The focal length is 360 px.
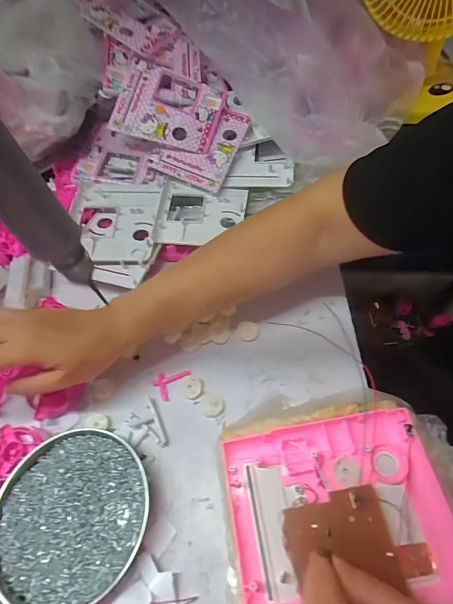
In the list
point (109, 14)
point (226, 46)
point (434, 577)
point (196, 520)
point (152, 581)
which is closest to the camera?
point (434, 577)

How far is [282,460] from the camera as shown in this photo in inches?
12.15

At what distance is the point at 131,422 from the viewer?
0.367 meters

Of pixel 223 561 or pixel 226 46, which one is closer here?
pixel 223 561

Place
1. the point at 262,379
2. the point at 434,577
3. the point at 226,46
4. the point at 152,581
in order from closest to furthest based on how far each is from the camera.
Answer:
1. the point at 434,577
2. the point at 152,581
3. the point at 262,379
4. the point at 226,46

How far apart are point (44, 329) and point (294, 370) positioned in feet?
0.811

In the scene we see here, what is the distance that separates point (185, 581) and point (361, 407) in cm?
20.5

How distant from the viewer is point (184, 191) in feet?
1.710

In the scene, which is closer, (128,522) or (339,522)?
(339,522)

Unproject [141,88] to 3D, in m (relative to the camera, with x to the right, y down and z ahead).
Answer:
(-0.122, -0.306, 0.520)

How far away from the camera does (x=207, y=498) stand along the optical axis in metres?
0.328

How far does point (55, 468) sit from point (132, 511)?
0.083m

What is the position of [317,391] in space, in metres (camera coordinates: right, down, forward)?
(0.093, 0.091, 0.369)

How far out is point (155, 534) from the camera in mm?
313

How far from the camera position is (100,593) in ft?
0.932

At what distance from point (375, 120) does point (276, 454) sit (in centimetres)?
46.8

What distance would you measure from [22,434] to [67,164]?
42.1 cm

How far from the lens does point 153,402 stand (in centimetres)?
38.0

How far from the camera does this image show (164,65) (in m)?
0.544

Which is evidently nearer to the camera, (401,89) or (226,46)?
(226,46)

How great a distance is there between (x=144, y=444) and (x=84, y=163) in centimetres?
42.5

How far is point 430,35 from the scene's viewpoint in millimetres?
522

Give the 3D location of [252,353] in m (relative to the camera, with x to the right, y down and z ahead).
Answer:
(0.029, 0.056, 0.400)
